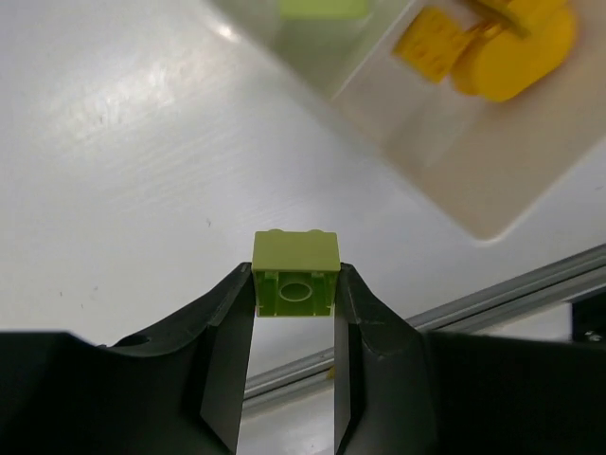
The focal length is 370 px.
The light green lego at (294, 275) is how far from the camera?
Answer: 13.5 cm
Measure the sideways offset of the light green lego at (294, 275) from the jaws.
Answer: 0.3 cm to the right
